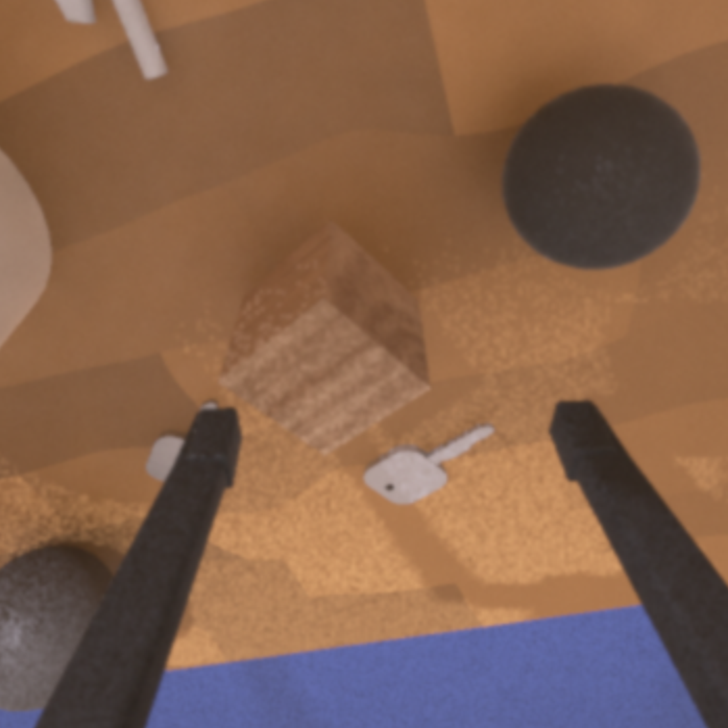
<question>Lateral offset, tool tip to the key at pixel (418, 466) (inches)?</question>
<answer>Right 0.5in.</answer>
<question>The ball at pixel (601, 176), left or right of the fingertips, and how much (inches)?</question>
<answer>Right 1.4in.</answer>
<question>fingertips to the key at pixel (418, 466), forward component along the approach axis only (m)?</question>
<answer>0.036m.</answer>
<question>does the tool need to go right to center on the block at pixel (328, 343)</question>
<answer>No.</answer>
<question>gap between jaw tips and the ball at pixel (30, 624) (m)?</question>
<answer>0.165m.</answer>
